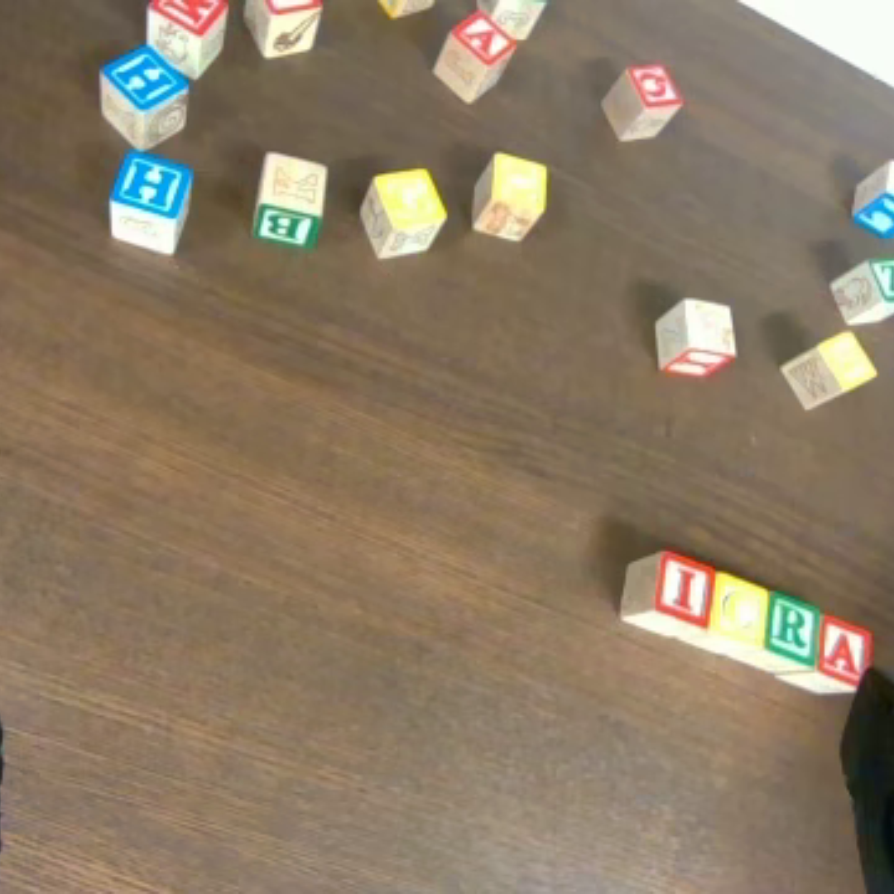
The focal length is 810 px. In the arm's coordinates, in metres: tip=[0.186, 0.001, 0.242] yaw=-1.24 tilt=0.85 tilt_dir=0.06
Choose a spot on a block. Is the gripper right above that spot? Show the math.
Block: pixel (140, 83)
Going straight down, the gripper lands at: (213, 739)
Error right in the picture ≈ -0.061 m
Error up in the picture ≈ 0.290 m
Picture right, in the arm's axes = (cos(yaw), sin(yaw)) = (cos(-1.24), sin(-1.24)) = (0.325, -0.946)
Picture up, in the arm's axes = (-sin(yaw), cos(yaw)) = (0.946, 0.325)
Move = error right × picture right + error up × picture up = -0.061 × (0.325, -0.946) + 0.290 × (0.946, 0.325) = (0.255, 0.152) m
Goal = tip + move = (0.186, 0.001) + (0.255, 0.152) = (0.441, 0.153) m
Distance to move = √(0.255² + 0.152²) = 0.297 m
Lined up (within 0.02 m)? 0.297 ≥ 0.02, so no
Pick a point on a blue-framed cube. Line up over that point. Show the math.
Blue-framed cube: pixel (152, 194)
Going straight down, the gripper lands at: (213, 739)
Error right in the picture ≈ -0.049 m
Error up in the picture ≈ 0.229 m
Picture right, in the arm's axes = (cos(yaw), sin(yaw)) = (cos(-1.24), sin(-1.24)) = (0.325, -0.946)
Picture up, in the arm's axes = (-sin(yaw), cos(yaw)) = (0.946, 0.325)
Move = error right × picture right + error up × picture up = -0.049 × (0.325, -0.946) + 0.229 × (0.946, 0.325) = (0.201, 0.121) m
Goal = tip + move = (0.186, 0.001) + (0.201, 0.121) = (0.387, 0.122) m
Distance to move = √(0.201² + 0.121²) = 0.235 m
Lined up before the move (within 0.02 m)? 0.235 ≥ 0.02, so no
